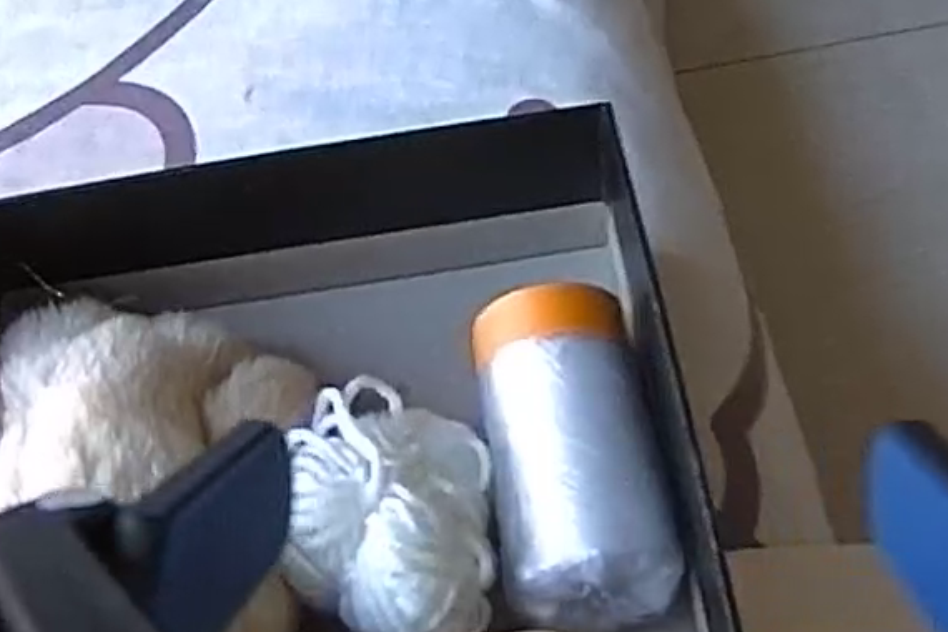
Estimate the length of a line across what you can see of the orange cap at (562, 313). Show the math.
True size ≈ 4.0 cm
Opposite edges: (473, 332), (617, 303)
Size in pixels = √((617 − 473)² + (332 − 303)²) = 147 px
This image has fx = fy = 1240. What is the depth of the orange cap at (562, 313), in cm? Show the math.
Distance from the camera = focal length × true size / size in pixels = 1240 × 4.0 / 147 = 33.7 cm
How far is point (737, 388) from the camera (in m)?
0.381
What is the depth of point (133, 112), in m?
0.436
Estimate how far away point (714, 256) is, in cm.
42.1
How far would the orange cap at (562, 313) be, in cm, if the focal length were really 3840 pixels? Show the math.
Distance from the camera = focal length × true size / size in pixels = 3840 × 4.0 / 147 = 104.5 cm
